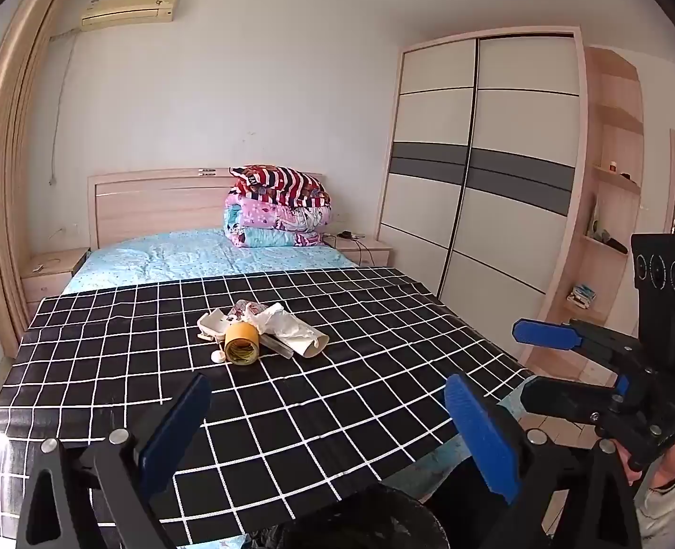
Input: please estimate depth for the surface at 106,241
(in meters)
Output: 1.45 m
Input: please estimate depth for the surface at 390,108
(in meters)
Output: 2.17 m
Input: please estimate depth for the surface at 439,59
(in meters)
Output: 1.77 m
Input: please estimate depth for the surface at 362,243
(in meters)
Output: 2.28 m
